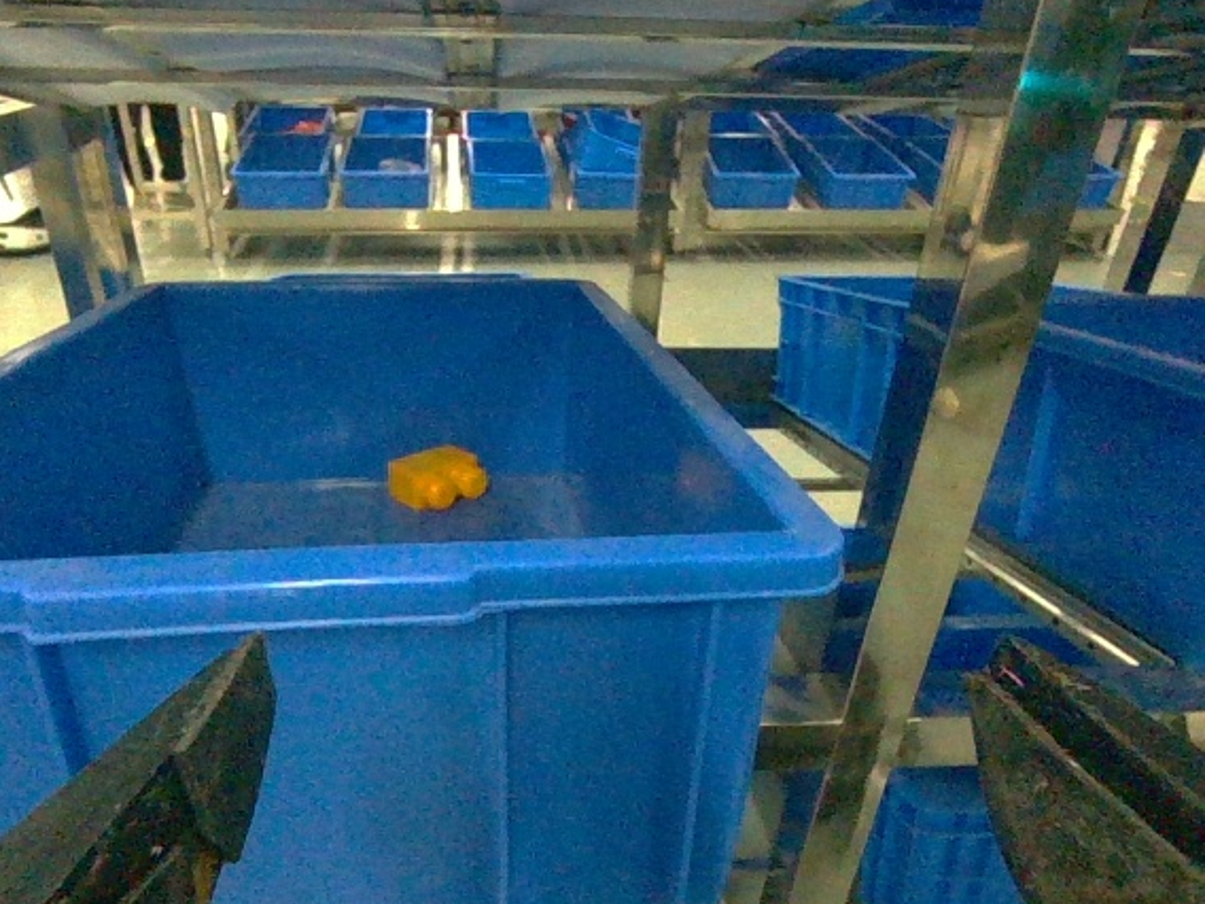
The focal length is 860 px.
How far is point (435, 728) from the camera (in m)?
0.267
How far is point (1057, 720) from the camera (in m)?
0.088
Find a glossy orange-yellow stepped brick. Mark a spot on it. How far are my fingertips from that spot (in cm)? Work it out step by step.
Where the fingertips would meet: pixel (617, 683), depth ≈ 10.0 cm
Glossy orange-yellow stepped brick: pixel (438, 476), depth ≈ 66.5 cm
Forward = object depth - fingertip depth = 66.5 - 10.0 = 56.5 cm
Right of the fingertips ≈ -9.0 cm
Down from the fingertips ≈ -3.3 cm
Straight-line distance = √(forward² + right² + down²) = √(56.5² + (-9.0)² + (-3.3)²) = 57.3 cm
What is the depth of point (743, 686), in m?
0.284
